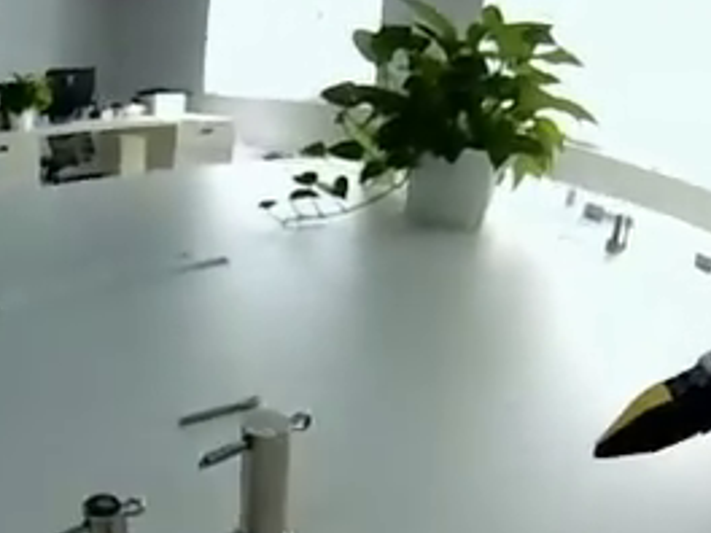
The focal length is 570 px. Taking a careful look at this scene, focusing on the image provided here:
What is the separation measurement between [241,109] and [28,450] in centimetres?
400.8

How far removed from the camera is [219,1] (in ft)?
13.076

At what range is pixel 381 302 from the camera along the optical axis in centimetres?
53.3

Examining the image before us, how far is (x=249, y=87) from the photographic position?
12.862 ft

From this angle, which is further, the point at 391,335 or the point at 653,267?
the point at 653,267

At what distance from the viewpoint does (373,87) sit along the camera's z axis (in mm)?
827

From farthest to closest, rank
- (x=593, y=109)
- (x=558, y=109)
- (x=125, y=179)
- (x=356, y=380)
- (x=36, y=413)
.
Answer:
(x=593, y=109), (x=125, y=179), (x=558, y=109), (x=356, y=380), (x=36, y=413)

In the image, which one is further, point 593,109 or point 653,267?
point 593,109

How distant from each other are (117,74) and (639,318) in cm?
552.7

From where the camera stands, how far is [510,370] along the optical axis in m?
0.434

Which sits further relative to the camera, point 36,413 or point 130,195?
point 130,195

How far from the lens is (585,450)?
335mm

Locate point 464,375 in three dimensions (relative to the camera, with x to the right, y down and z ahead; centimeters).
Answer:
(8.1, 7.8, 41.2)

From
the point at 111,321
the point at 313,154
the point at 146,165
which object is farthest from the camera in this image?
the point at 146,165

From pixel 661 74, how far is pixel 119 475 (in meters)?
2.577

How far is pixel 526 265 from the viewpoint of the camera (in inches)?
29.94

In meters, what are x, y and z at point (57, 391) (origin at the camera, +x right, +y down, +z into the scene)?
(-0.189, 0.073, 0.322)

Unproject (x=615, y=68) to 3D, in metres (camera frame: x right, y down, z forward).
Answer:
(1.152, -0.936, 2.278)

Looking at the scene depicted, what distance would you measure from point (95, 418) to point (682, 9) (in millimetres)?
2636

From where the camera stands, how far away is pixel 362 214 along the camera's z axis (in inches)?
35.61

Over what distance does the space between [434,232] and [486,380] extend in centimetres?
46.5

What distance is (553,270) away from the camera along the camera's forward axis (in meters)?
0.756

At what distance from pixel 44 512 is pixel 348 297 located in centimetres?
35.4
